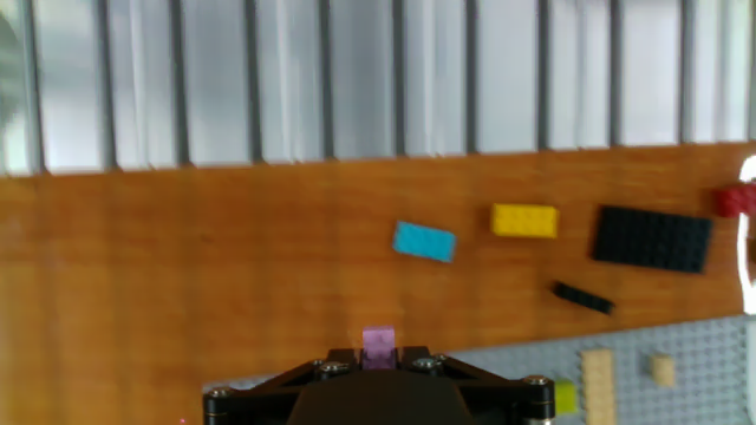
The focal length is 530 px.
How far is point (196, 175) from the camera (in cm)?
29.9
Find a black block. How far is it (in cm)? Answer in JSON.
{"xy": [644, 237], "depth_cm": 30.0}
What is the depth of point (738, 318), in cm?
30.8
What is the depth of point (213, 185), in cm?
29.9
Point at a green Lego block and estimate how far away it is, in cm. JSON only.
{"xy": [565, 397], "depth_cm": 30.3}
